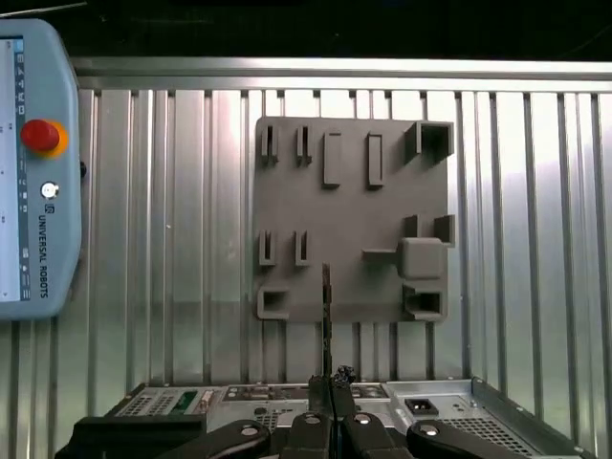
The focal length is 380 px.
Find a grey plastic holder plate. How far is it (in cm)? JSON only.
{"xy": [351, 193], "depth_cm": 40.6}
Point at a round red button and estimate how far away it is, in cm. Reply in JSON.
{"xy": [39, 134], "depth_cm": 34.6}
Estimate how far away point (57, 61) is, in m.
0.369
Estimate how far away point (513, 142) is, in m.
0.424
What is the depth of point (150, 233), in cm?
40.3
